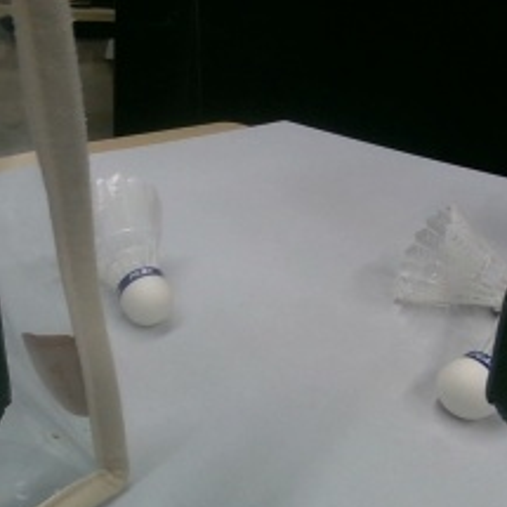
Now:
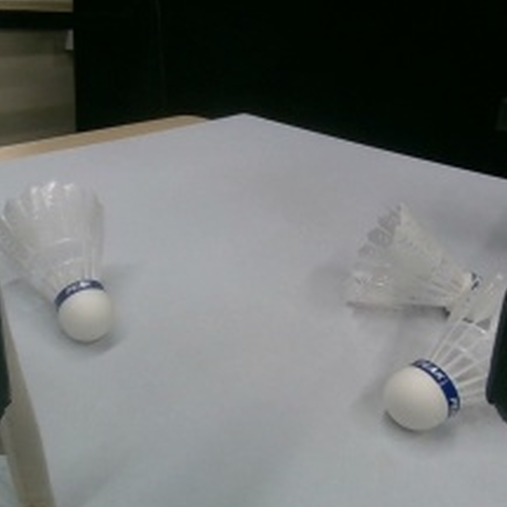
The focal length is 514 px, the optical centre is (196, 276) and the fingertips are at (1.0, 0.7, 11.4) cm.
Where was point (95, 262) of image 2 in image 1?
[155, 251]
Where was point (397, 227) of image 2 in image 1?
[447, 226]
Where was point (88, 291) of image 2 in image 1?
[150, 277]
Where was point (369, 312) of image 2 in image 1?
[416, 309]
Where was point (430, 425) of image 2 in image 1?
[482, 415]
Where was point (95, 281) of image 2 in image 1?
[156, 269]
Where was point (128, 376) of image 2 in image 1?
[187, 358]
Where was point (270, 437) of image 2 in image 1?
[324, 419]
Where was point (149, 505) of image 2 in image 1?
[214, 473]
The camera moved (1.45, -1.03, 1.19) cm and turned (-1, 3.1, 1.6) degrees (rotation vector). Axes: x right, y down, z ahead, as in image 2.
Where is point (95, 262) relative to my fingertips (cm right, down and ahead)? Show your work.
Same point in image 1: (155, 251)
Lens distortion: small
With the camera's turn undone = (155, 251) rotated by (1, -3.1, -1.6) degrees = (126, 243)
Shift in x = 126 - 95 = 31 px
Pixels from centre = 126 - 196 = -70 px
Depth = (focal length · move right - pixels from centre · move ahead) / shift = (514 · 1.45 - (-70) · 1.19) / 31 = (745.3 - (-83.3)) / 31 = 828.6 / 31 = 26.7 cm
Right of the camera = (x - centre x) · depth / focal length = (95 - 196) · 26.7 / 514 = -5.2 cm
Down from the camera = (y - centre y) · depth / focal length = (262 - 276) · 26.7 / 514 = -0.7 cm
Offset = (right, down, depth) - fingertips = (-5.2, -0.7, 26.7) - (1.0, 0.7, 11.4) = (-6.2, -1.4, 15.3) cm
Is that point where the fingertips would close? no
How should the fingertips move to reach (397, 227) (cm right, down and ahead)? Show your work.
Same point in image 1: (447, 226)
Lens distortion: small, but the shift is too small to rely on once the turn is undone
Depth by eye ≈ 27.6 cm
Right of the camera = (x - centre x) · depth / focal length = (397 - 196) · 27.6 / 514 = 10.8 cm
Down from the camera = (y - centre y) · depth / focal length = (227 - 276) · 27.6 / 514 = -2.6 cm
Offset = (right, down, depth) - fingertips = (10.8, -2.6, 27.6) - (1.0, 0.7, 11.4) = (9.8, -3.3, 16.2) cm
Is that point where the fingertips would close? no
